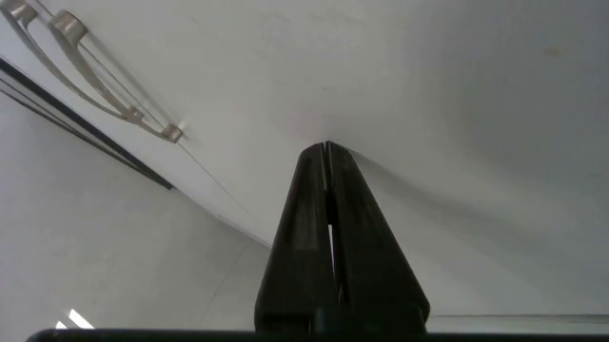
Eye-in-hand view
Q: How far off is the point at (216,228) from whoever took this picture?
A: 85.2 centimeters
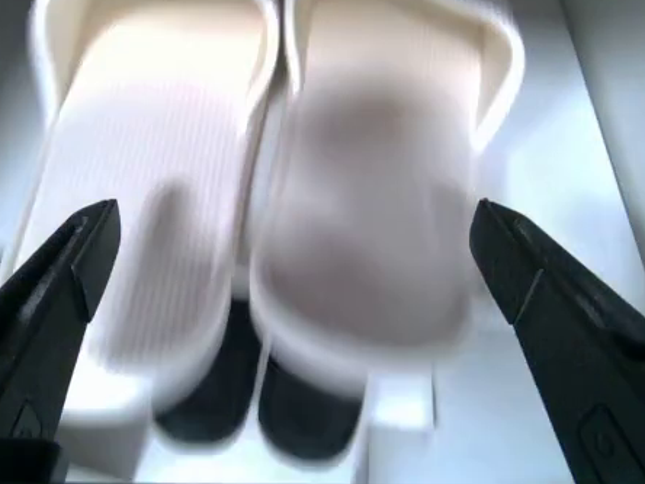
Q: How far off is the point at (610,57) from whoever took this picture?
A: 27.7 centimeters
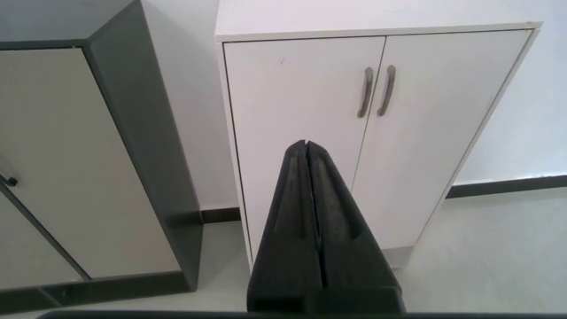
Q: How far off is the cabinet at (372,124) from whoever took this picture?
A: 51.9 centimeters
